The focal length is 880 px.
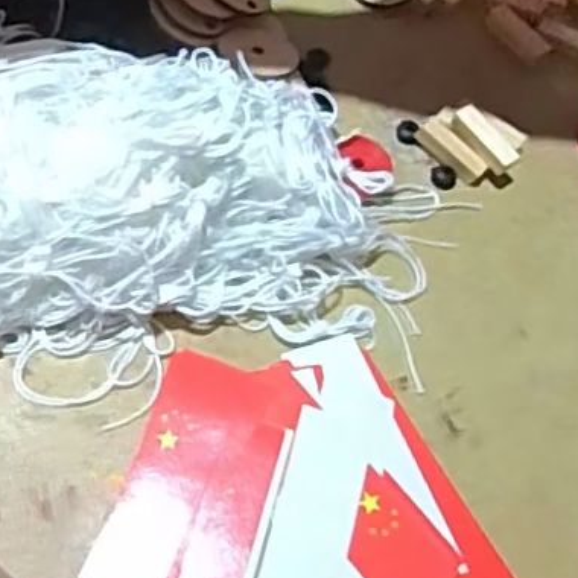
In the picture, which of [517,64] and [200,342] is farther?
[517,64]

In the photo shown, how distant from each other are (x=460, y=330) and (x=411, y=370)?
0.087ft

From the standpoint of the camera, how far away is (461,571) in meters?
0.32

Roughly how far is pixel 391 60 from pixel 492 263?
4.12 inches

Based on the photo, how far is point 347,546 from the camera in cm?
30.9

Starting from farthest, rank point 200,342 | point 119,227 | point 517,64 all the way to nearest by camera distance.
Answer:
point 517,64 → point 200,342 → point 119,227

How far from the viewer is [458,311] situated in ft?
1.17

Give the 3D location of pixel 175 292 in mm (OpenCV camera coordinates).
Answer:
(-42, 1, 319)

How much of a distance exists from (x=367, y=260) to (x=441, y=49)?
115 millimetres

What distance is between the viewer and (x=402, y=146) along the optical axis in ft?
1.25

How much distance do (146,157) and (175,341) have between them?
2.80 inches

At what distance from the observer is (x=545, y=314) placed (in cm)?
36.4

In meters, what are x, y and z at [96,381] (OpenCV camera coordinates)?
(-0.071, 0.034, 0.317)

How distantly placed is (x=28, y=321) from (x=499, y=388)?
17.6 centimetres

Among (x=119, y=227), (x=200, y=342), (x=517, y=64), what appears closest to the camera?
(x=119, y=227)

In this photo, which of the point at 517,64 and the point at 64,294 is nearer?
the point at 64,294

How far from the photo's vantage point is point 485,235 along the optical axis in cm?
37.2

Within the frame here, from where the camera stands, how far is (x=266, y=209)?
0.33 meters

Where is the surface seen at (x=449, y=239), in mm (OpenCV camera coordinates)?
(61, -20, 368)

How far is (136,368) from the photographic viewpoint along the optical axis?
0.32m

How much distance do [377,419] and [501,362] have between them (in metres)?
0.06

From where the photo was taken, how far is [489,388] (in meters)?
0.35
